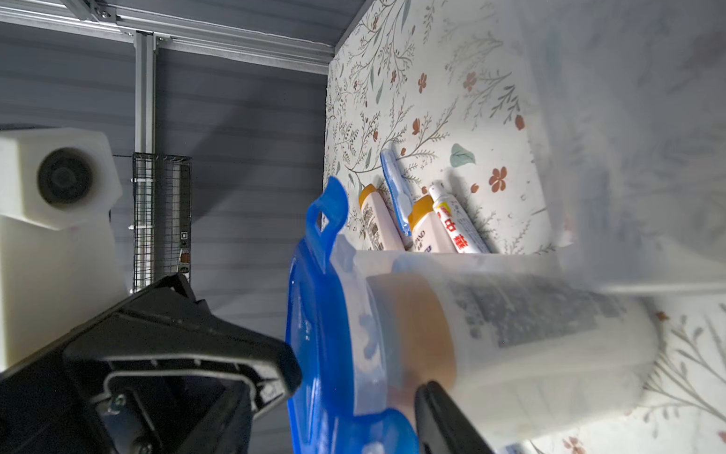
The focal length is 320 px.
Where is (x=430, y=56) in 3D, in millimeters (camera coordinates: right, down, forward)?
(64, -155, 308)

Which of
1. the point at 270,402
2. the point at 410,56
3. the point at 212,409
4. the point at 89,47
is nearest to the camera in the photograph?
the point at 212,409

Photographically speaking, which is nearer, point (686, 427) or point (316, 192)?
point (686, 427)

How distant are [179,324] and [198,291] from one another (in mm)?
654

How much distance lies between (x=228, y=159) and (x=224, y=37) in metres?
0.233

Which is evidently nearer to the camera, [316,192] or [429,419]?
[429,419]

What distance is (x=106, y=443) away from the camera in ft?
0.337

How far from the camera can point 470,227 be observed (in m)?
0.242

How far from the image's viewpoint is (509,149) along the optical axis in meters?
0.219

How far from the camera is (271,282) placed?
2.431ft

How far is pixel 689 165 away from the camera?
0.447 ft

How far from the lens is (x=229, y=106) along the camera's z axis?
0.667 metres

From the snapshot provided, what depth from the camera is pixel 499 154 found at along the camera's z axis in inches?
8.92

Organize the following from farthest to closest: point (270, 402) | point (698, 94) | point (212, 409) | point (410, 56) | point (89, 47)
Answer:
point (89, 47) → point (410, 56) → point (698, 94) → point (270, 402) → point (212, 409)

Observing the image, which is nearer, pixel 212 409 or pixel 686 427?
pixel 212 409

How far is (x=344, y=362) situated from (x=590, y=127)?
6.64 inches

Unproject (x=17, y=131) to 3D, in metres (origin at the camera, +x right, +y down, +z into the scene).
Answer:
(-0.111, -0.029, 0.091)

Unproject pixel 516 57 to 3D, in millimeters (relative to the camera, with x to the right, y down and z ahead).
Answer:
(100, -104, 214)

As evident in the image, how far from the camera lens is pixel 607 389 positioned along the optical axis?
13.7 centimetres

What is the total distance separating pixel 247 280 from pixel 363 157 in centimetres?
42.7

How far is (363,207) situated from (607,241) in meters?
0.266

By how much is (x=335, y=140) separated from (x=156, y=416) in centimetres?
54.6

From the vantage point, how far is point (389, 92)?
0.392 metres
